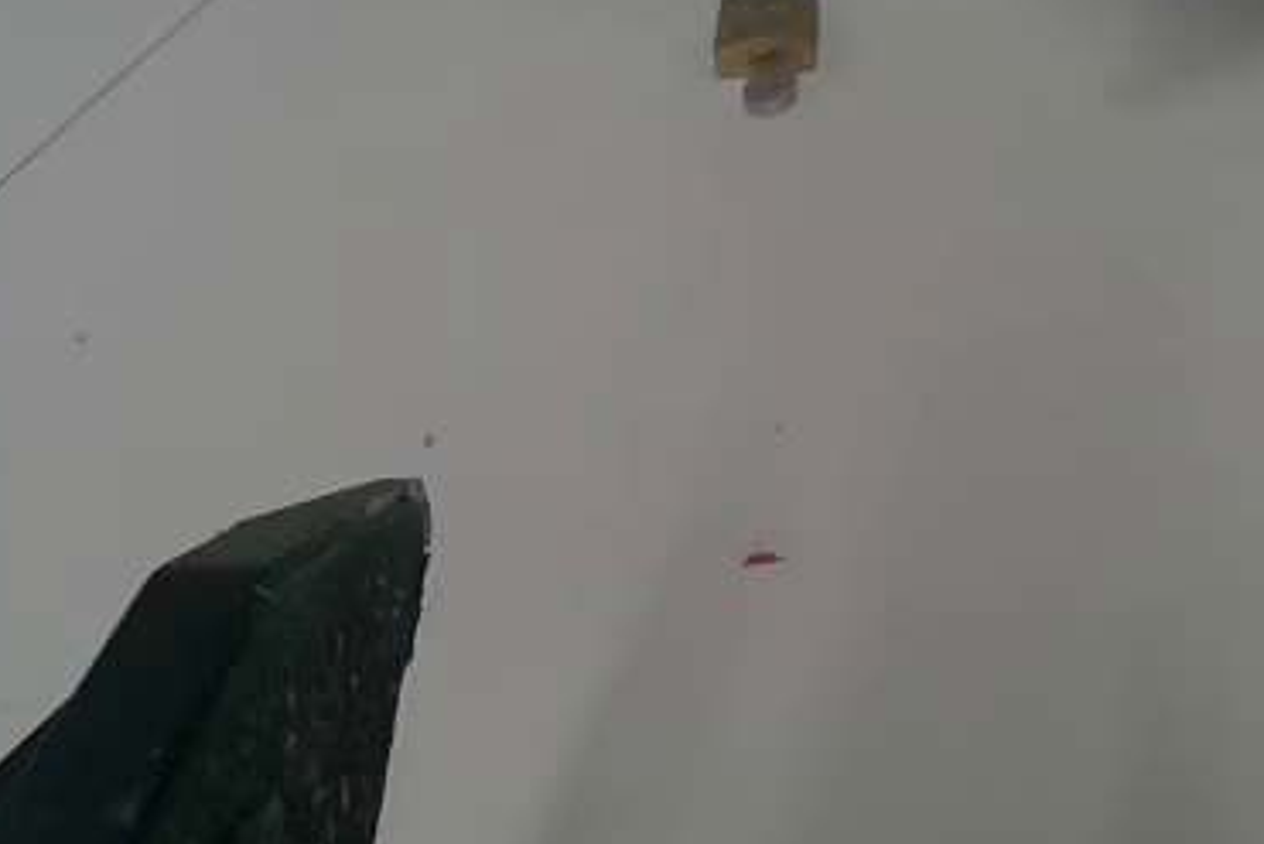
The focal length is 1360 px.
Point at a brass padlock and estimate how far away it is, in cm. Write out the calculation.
Location: (770, 8)
Opposite edges: (715, 35), (818, 35)
Size in the image = 818 - 715 = 103 px
True size: about 2.3 cm
Distance from the camera = focal length * true size / size in the image = 1360 * 2.3 / 103 = 30.4 cm
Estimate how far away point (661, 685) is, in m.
0.206
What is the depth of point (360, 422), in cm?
25.2
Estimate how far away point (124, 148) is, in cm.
32.7
